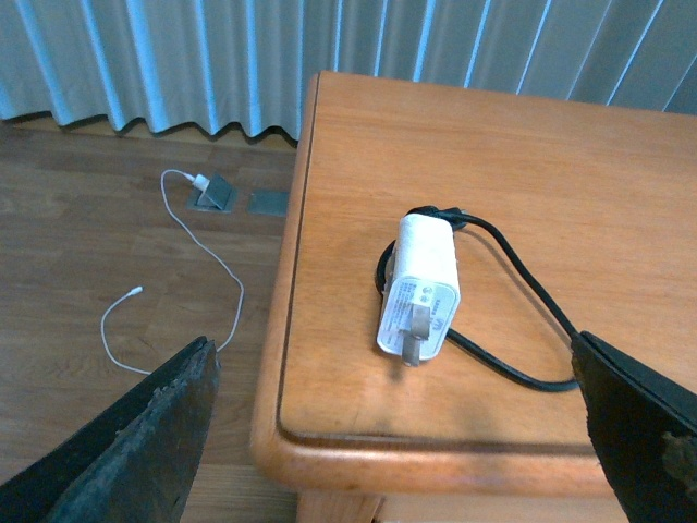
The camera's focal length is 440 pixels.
How far is the point at <366, 202> from me, looking through this camera?
28.1 cm
Give me the range from the camera to the point at <322, 240>.
24.3 cm
Is the separation between the point at <159, 260> and the camera under 50 cm? Yes or no?
no
How far is the point at <319, 398> from me, looking through this camera?
16.5 cm
the depth at the point at <233, 106>?
146.9 cm
Give the depth of the point at <158, 348> relative to the camera.
80.8 cm
What's the z-distance of the point at <315, 63> from the camera?
137.5 cm
